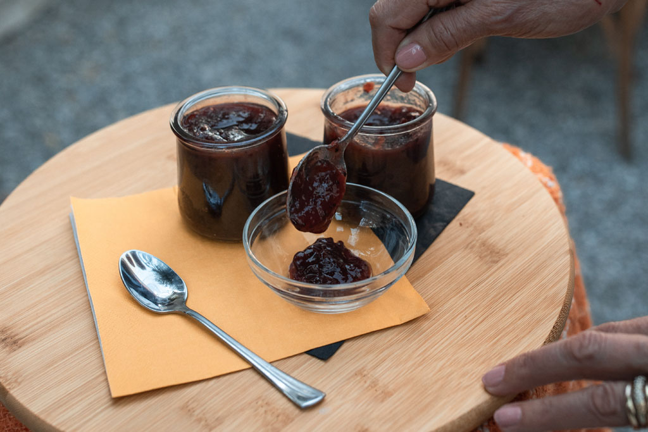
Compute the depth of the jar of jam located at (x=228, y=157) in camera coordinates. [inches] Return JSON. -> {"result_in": 18.9}
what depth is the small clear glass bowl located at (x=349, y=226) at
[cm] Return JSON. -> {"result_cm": 52.2}
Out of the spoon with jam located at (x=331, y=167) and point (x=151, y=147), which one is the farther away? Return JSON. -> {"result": "point (x=151, y=147)"}
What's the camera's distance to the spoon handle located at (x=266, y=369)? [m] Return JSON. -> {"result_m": 0.433}
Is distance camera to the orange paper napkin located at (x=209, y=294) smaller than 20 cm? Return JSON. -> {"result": false}
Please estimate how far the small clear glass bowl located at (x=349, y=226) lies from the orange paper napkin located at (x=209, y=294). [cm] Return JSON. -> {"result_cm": 9.8}
